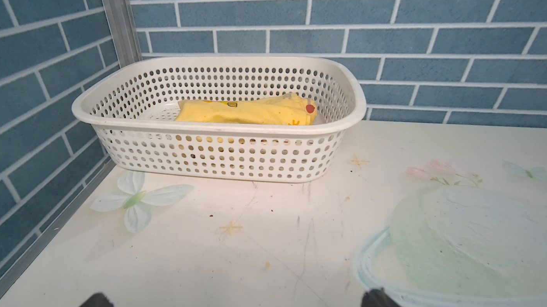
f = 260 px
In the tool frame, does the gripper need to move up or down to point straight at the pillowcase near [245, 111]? down
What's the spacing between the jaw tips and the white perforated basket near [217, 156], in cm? 21.0
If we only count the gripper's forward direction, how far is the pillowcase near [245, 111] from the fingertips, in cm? 27.4
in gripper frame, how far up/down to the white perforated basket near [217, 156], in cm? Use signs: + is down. 6.0
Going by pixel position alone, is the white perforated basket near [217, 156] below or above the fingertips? above
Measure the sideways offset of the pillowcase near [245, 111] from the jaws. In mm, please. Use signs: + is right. 12
